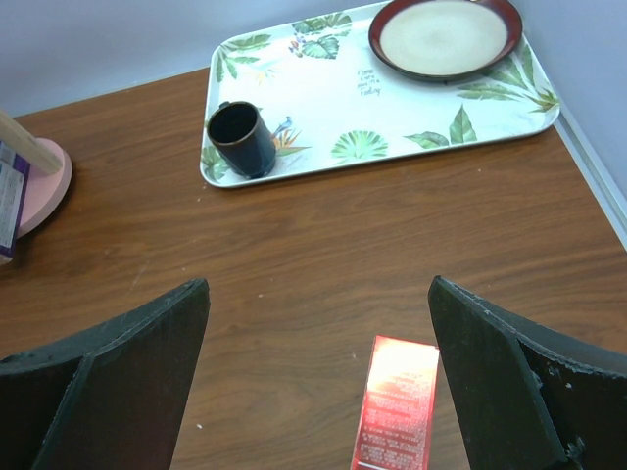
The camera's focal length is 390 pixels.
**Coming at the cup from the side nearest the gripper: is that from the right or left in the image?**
right

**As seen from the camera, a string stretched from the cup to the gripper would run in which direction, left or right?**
right

